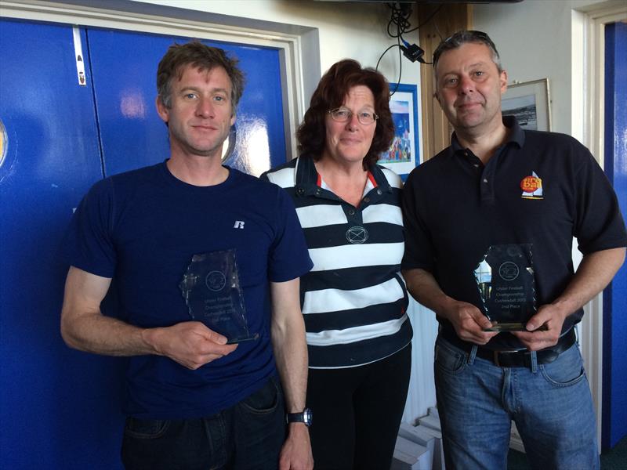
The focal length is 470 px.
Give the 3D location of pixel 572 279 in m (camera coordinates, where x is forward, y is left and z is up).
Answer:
(1.51, -0.83, -0.14)

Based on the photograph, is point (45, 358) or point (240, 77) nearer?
point (240, 77)

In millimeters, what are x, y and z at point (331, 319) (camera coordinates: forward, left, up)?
(1589, -59, -286)

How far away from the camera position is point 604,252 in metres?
1.51

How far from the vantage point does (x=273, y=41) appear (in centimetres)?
236

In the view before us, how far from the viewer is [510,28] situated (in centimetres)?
254

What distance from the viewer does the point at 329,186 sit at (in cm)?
169

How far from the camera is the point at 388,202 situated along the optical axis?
1748mm

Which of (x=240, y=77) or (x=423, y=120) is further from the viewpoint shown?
(x=423, y=120)

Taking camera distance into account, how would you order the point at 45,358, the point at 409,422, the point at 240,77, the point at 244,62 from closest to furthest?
the point at 240,77, the point at 45,358, the point at 244,62, the point at 409,422

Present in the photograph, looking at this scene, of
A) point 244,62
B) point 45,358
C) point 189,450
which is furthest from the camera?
point 244,62

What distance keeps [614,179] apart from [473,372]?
163 centimetres

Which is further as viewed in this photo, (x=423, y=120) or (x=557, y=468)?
(x=423, y=120)

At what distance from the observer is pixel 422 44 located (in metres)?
2.75

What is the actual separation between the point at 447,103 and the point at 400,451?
174 centimetres

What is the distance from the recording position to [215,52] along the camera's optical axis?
4.54 ft

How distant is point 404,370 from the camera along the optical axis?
173cm

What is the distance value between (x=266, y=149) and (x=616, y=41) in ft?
6.09

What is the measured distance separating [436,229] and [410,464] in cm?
131

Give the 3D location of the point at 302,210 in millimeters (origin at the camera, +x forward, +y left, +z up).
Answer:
(1613, 36, 84)

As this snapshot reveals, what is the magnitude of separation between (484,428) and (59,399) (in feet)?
5.21

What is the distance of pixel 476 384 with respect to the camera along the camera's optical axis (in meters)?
1.56

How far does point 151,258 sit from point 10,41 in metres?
1.12
